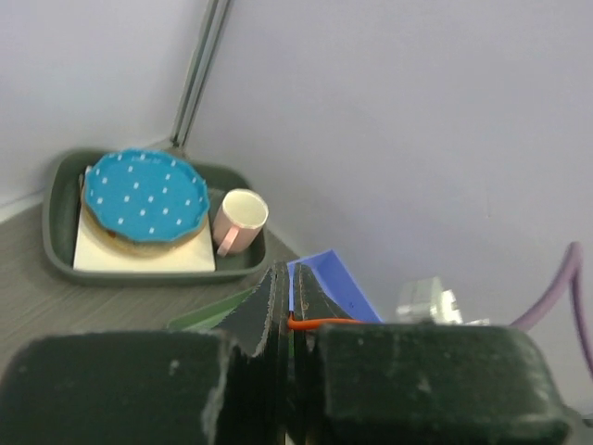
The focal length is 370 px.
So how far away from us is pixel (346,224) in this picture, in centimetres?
74.7
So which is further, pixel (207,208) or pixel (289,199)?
pixel (289,199)
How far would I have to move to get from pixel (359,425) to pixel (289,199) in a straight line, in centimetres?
76.2
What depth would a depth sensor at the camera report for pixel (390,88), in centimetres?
57.7
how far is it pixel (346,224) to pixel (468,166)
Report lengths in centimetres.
26.0
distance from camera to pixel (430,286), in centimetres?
23.2
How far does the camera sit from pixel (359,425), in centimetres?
2.9
